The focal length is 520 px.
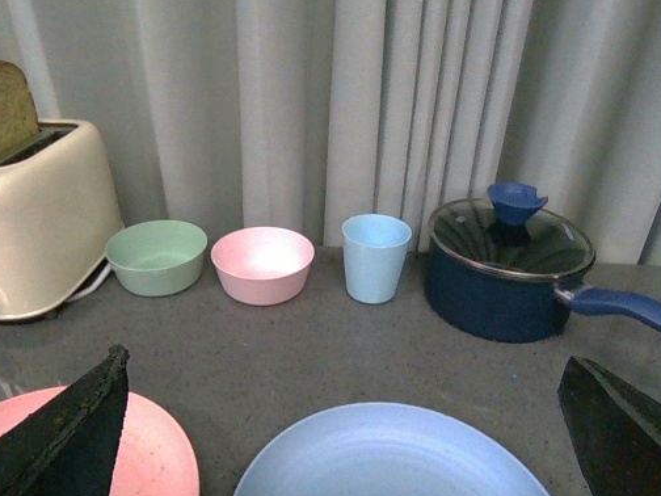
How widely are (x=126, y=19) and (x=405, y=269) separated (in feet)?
1.443

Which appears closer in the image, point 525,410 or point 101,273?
point 525,410

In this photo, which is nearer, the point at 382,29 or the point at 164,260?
the point at 382,29

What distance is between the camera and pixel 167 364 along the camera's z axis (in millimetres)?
487

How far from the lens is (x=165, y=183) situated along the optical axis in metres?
0.659

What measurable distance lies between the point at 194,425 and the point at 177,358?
0.284ft

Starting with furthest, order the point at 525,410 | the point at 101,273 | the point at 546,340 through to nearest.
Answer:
the point at 101,273, the point at 546,340, the point at 525,410

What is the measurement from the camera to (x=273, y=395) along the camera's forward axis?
0.461 metres

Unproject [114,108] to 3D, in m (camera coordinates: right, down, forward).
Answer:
(-0.272, -0.176, 0.642)

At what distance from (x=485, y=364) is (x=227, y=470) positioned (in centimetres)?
26.5

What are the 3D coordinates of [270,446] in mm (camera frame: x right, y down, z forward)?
(-44, 146, 379)

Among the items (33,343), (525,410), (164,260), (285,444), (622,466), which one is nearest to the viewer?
(622,466)

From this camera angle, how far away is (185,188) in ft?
2.174

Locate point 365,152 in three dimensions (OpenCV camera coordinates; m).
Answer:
(0.039, -0.110, 0.612)

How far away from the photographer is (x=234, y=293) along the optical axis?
56.6cm

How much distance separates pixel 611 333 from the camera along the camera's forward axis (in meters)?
0.561

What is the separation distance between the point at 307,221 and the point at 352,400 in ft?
0.975

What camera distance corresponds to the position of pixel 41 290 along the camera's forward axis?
0.508 metres

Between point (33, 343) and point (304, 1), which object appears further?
point (304, 1)

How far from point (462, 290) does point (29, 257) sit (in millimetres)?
429

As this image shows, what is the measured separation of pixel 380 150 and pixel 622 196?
30.0 centimetres

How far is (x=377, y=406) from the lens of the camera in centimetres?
42.2

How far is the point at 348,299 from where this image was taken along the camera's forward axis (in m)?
0.593
